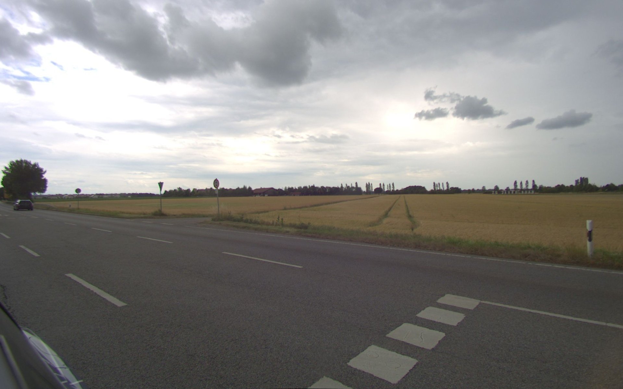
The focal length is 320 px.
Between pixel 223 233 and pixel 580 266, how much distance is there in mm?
11871

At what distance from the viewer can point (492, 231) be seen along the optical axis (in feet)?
47.9

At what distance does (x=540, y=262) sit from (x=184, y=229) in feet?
47.7

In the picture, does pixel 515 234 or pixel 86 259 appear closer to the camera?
pixel 86 259

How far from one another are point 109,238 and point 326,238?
840 cm

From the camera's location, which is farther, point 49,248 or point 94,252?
point 49,248

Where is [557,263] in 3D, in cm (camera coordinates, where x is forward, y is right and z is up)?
(740, 573, -155)

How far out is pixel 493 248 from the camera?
8.76 meters

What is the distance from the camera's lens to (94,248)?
9623 mm

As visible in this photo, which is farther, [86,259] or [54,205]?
[54,205]

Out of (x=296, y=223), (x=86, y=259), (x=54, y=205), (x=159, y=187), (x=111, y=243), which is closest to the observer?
(x=86, y=259)

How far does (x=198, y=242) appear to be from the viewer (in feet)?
36.9

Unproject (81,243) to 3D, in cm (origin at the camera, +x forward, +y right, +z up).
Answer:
(1100, -765, -166)

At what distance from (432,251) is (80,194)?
44760 millimetres

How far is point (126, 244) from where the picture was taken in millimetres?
10683

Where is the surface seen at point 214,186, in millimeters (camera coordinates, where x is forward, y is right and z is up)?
(20973, -5935, 432)

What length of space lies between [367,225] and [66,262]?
47.9 ft

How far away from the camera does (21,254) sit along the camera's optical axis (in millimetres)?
8645

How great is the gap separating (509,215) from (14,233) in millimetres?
35062

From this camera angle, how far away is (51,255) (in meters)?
8.34

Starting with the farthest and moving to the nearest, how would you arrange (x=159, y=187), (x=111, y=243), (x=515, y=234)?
1. (x=159, y=187)
2. (x=515, y=234)
3. (x=111, y=243)

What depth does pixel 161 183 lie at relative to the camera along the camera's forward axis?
87.5 ft

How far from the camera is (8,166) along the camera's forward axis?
262ft
